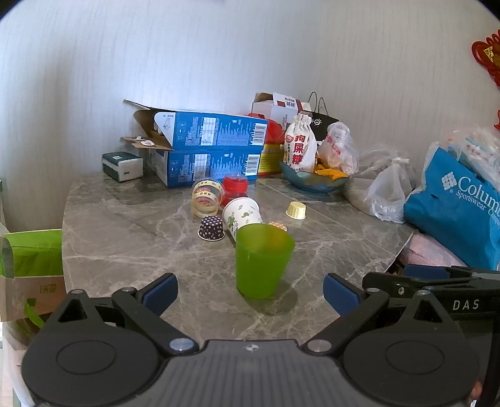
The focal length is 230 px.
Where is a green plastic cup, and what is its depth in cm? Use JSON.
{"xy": [261, 260], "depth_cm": 26.6}
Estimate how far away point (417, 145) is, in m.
0.772
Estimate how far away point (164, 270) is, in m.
0.326
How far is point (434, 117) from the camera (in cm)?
67.6
